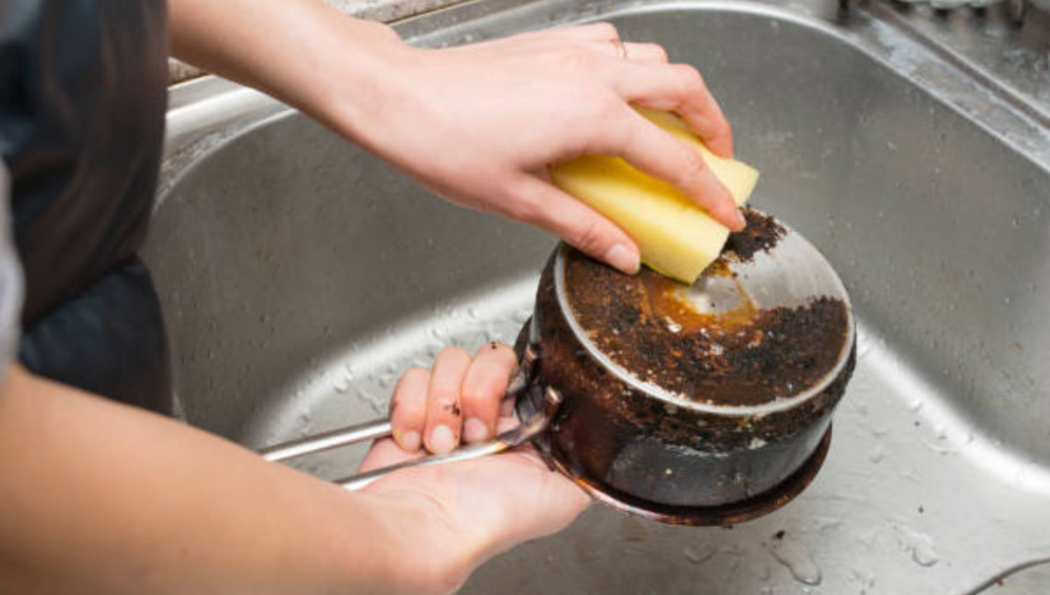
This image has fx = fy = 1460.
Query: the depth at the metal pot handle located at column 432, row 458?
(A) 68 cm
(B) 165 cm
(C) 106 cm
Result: A
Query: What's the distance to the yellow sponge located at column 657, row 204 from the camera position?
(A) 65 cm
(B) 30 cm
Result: A
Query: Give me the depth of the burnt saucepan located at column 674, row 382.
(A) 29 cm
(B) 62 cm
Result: B
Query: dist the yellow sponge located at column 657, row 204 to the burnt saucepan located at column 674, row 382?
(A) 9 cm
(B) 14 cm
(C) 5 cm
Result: A
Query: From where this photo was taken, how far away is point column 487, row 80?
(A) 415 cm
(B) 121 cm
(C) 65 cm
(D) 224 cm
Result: C
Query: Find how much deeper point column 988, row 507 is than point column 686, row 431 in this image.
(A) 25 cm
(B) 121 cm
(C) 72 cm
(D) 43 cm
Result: A
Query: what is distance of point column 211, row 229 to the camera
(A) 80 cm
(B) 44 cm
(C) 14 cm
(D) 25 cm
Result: A
